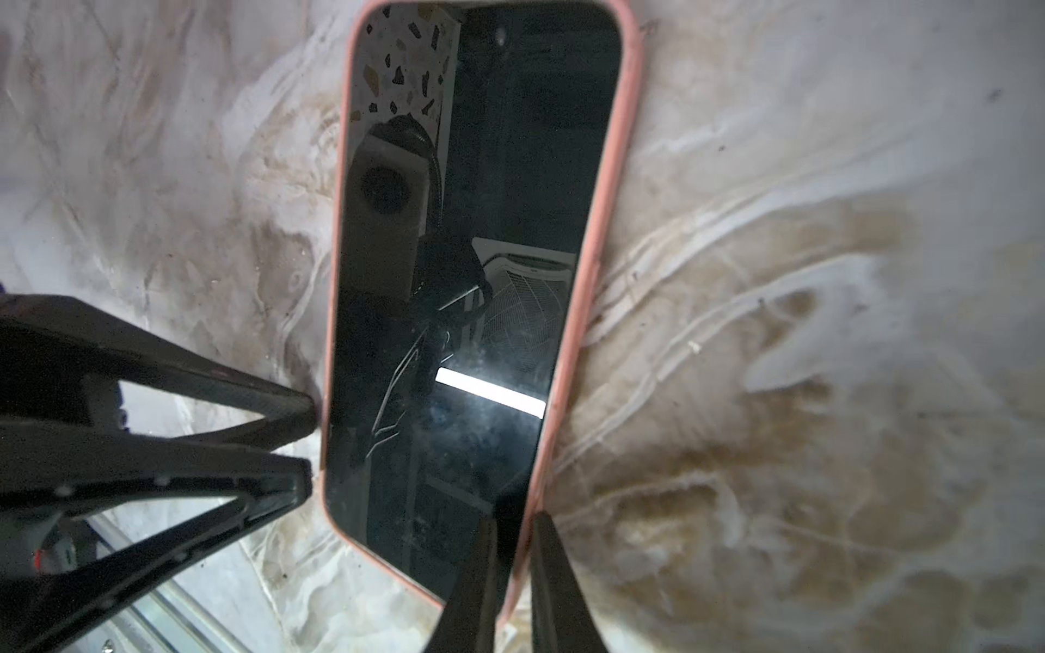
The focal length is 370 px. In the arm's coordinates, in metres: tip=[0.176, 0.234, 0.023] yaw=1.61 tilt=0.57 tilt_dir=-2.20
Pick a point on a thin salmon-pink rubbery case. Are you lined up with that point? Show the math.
Thin salmon-pink rubbery case: pixel (626, 98)
Where the gripper would land: (513, 531)
Gap right in the picture ≈ 0.025 m
Gap up in the picture ≈ 0.096 m
Picture right, in the arm's axes = (cos(yaw), sin(yaw)) = (cos(1.61), sin(1.61)) = (-0.039, 0.999)
Picture up, in the arm's axes = (-sin(yaw), cos(yaw)) = (-0.999, -0.039)
Move = gap right * picture right + gap up * picture up = 0.025 * (-0.039, 0.999) + 0.096 * (-0.999, -0.039) = (-0.097, 0.021) m
Target = tip + move = (0.176, 0.234) + (-0.097, 0.021) = (0.079, 0.255) m
Distance to move = sqrt((-0.097)^2 + 0.021^2) = 0.099 m
Lined up (within 0.02 m)? 0.099 >= 0.02, so no
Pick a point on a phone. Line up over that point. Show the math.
Phone: pixel (487, 112)
Where the gripper would land: (513, 531)
Gap right in the picture ≈ -0.005 m
Gap up in the picture ≈ 0.097 m
Picture right, in the arm's axes = (cos(yaw), sin(yaw)) = (cos(1.61), sin(1.61)) = (-0.039, 0.999)
Picture up, in the arm's axes = (-sin(yaw), cos(yaw)) = (-0.999, -0.039)
Move = gap right * picture right + gap up * picture up = -0.005 * (-0.039, 0.999) + 0.097 * (-0.999, -0.039) = (-0.097, -0.009) m
Target = tip + move = (0.176, 0.234) + (-0.097, -0.009) = (0.079, 0.225) m
Distance to move = sqrt((-0.097)^2 + (-0.009)^2) = 0.097 m
Lined up already (within 0.02 m)? 0.097 >= 0.02, so no
